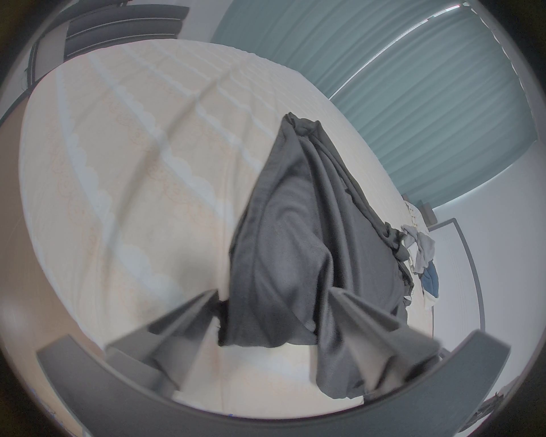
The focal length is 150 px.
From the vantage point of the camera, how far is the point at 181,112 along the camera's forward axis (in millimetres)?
129

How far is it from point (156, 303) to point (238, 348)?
66 mm

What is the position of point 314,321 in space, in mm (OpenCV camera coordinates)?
(40, 98, 119)

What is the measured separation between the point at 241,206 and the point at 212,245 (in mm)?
45

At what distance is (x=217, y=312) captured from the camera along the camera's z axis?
3.56 inches

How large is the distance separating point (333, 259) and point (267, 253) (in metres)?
0.087

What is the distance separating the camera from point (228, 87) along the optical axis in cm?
20.2

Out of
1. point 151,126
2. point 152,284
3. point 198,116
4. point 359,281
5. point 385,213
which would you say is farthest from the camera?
point 385,213

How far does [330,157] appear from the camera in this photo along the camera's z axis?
0.829ft

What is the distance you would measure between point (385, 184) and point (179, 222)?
3.068 feet

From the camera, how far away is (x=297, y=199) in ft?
0.551

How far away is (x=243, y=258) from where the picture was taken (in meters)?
0.106

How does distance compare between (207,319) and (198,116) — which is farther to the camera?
(198,116)

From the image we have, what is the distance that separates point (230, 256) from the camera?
10.6 cm

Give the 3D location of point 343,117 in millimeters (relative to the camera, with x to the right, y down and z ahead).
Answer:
(513, -724, 866)

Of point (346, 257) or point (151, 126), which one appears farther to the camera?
point (346, 257)

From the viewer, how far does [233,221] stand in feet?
0.398

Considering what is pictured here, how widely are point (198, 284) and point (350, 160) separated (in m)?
0.478

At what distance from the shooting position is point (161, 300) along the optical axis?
2.84 inches

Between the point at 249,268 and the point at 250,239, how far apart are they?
2.3 cm

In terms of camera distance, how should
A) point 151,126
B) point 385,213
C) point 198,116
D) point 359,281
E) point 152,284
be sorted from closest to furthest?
1. point 152,284
2. point 151,126
3. point 198,116
4. point 359,281
5. point 385,213

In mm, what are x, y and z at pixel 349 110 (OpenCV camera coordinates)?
(733, -1023, 1100)
